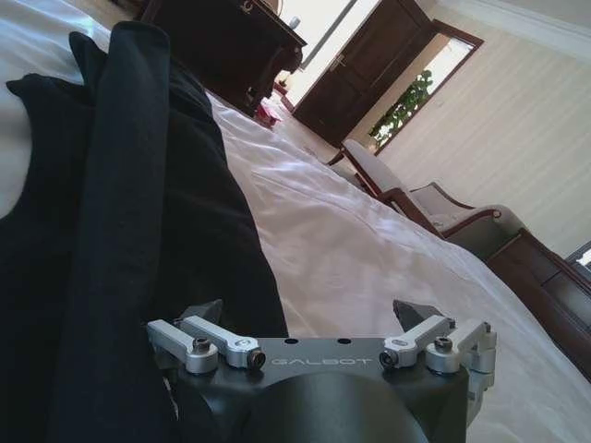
How much farther than the spot at pixel (540,288) is the spot at pixel (455,100) from the camera? Round it. Tell me briefly. Estimated 1.6 meters.
How much farther than the spot at pixel (508,257) is the spot at pixel (529,97) from the camera? Round it. Tell me briefly. Estimated 0.8 meters.
How much farther than the spot at pixel (273,306) is the spot at pixel (569,241) from the camera? Round it. Tell me briefly. Estimated 2.6 meters.
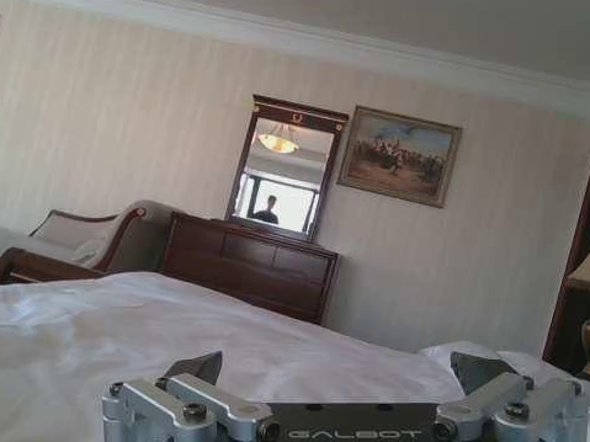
How much farther than the spot at pixel (76,357) is the spot at pixel (391,188) from the camera? Round it. Tell me briefly. Estimated 2.8 meters.
How much farther than the spot at pixel (137,298) is the spot at pixel (63,267) from the camera? Round it. Tell me briefly. Estimated 0.6 meters.
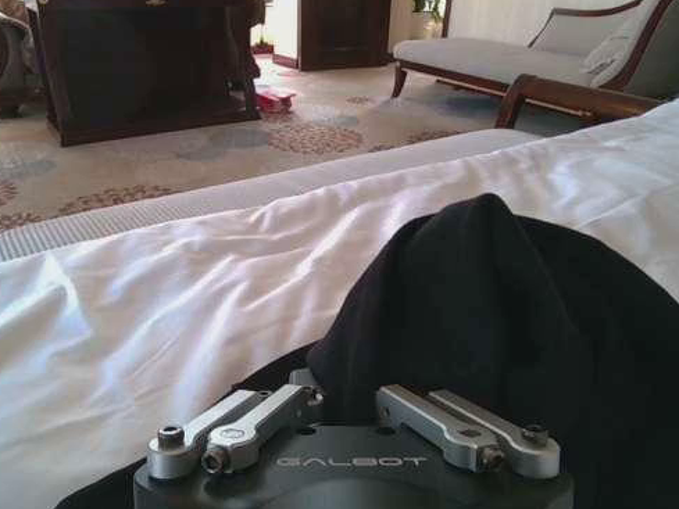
How much farther than the spot at pixel (242,325) is the spot at pixel (440,83) from the camera? Round it. Tell me briefly. Estimated 3.9 meters.
How much farther than the spot at pixel (599,142) is the spot at pixel (136,106) from the camera? Round it. Tell me briefly. Estimated 2.1 meters.
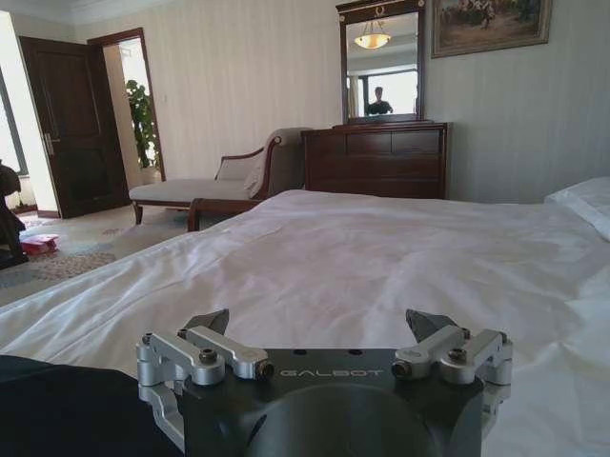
How much farther than the spot at pixel (500,73) is the spot at pixel (138,146) from the camera? Round it. Tell me briefly. Estimated 2.4 meters.
How much farther than the spot at pixel (158,292) is the spot at pixel (169,91) from the camera? Round it. Tell me briefly. Estimated 3.6 meters.
